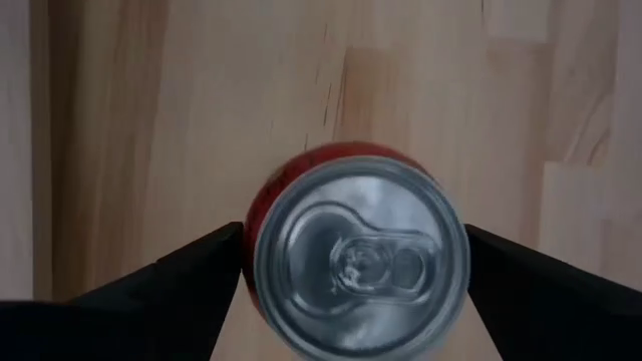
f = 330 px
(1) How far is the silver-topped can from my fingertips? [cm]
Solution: roughly 2.9 cm
